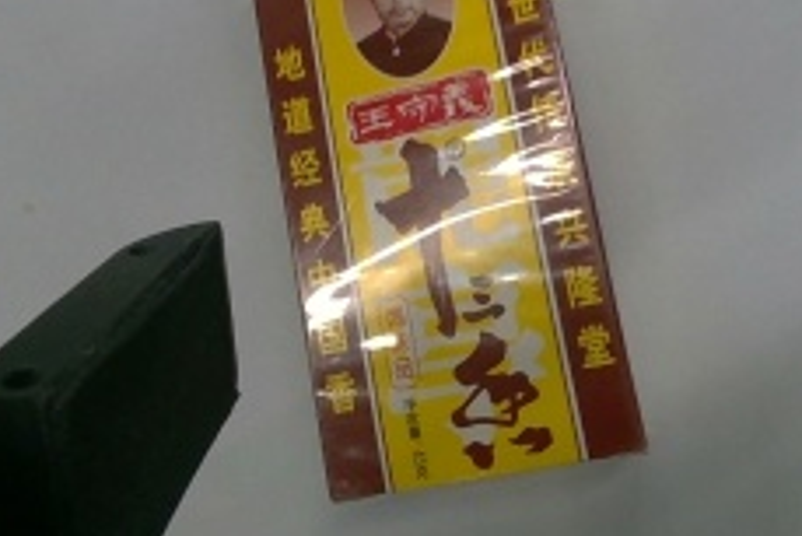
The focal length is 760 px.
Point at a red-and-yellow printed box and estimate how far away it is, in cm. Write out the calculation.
Position in the image: (457, 292)
Opposite edges: (283, 203), (579, 144)
Apparent span = √((579 - 283)² + (203 - 144)²) = 302 px
Physical span ≈ 5.8 cm
Distance = focal length × physical span / apparent span = 760 × 5.8 / 302 = 14.6 cm
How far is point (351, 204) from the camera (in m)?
0.15
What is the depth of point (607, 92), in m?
0.16
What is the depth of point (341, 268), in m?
0.14
